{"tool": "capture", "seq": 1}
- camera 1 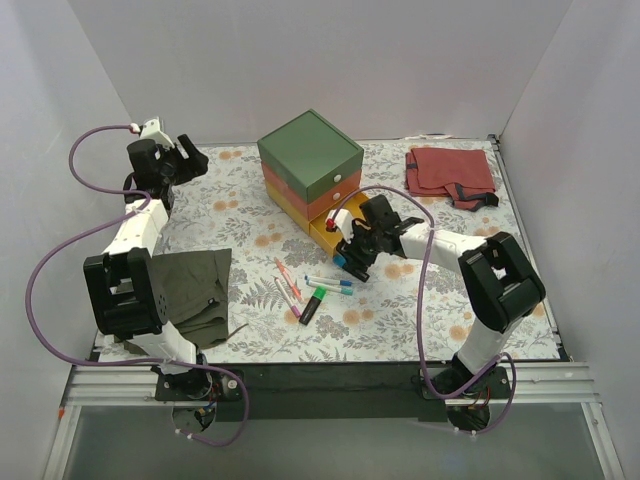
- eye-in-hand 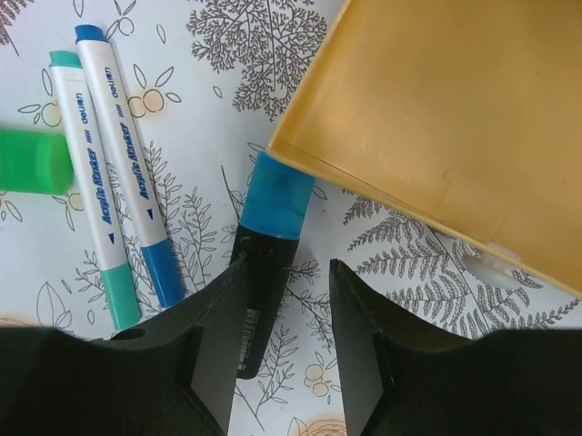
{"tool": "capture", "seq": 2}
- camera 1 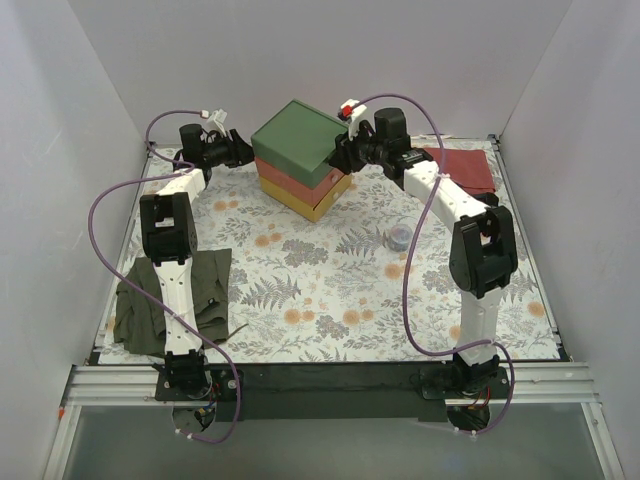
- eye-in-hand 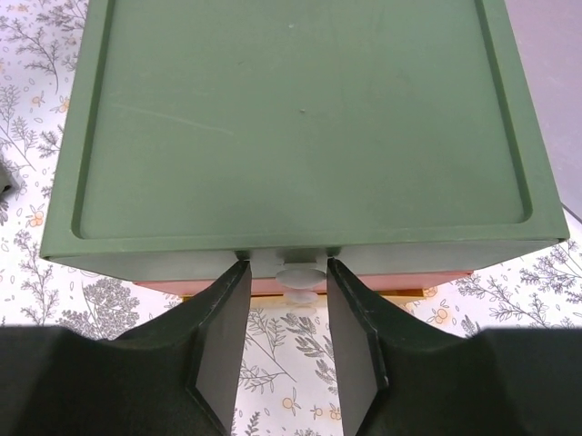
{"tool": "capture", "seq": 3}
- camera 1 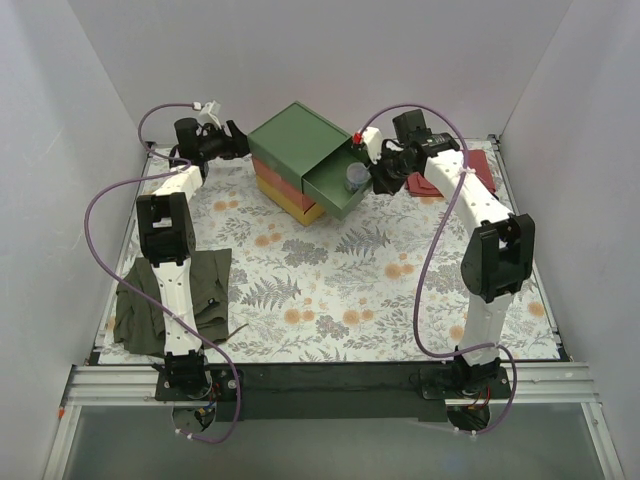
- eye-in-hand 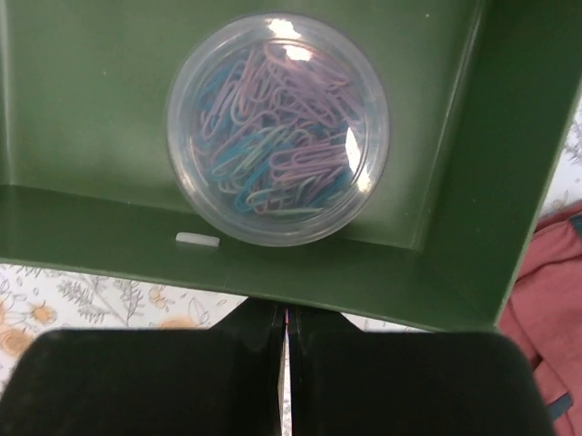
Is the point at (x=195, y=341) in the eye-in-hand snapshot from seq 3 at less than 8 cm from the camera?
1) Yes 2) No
1
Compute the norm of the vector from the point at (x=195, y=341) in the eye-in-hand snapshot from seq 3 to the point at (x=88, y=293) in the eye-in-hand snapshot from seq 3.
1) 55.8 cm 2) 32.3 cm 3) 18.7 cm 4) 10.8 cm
2
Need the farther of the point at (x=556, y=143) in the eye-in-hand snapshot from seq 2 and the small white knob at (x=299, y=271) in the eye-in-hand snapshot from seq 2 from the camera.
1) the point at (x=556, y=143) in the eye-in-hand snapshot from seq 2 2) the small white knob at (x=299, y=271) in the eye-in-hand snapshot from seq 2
1
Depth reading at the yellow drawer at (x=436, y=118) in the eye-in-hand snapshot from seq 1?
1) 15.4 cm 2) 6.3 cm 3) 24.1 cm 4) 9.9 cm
1
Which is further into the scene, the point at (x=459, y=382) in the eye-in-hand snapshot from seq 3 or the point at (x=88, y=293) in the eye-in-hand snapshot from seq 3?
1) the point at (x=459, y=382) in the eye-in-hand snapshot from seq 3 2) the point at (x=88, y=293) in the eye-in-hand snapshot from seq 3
2
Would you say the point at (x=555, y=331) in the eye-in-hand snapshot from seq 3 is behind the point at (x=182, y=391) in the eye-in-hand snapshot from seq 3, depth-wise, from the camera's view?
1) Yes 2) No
1
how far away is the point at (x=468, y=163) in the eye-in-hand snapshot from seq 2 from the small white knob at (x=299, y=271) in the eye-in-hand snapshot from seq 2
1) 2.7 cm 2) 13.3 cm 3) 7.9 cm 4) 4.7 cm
3
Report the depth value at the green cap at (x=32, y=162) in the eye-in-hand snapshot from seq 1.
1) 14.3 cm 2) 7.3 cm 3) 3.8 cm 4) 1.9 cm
1
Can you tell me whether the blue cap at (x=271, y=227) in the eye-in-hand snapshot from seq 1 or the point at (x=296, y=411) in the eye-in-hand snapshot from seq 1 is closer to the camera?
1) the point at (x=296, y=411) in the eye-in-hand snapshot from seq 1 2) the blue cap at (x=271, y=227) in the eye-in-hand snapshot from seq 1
2
